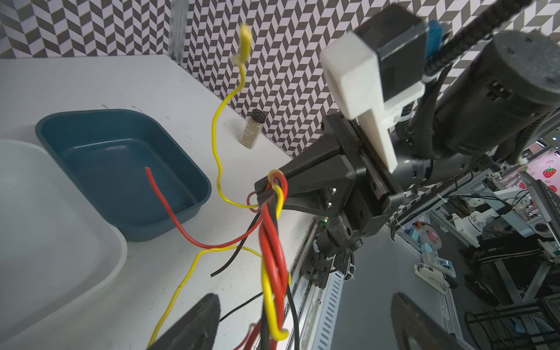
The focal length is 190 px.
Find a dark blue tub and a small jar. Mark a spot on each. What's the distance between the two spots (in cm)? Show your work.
Dark blue tub: at (102, 145), depth ~ 40.5 cm
Small jar: at (255, 119), depth ~ 57.7 cm
Offset across the image ~ 29.9 cm
Depth offset = 57.7 - 40.5 = 17.2 cm
Total distance = sqrt(offset across the image**2 + depth offset**2) = sqrt(29.9**2 + 17.2**2) = 34.5 cm
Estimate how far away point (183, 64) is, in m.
0.739
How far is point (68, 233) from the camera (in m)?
0.307
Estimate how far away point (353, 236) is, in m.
0.177
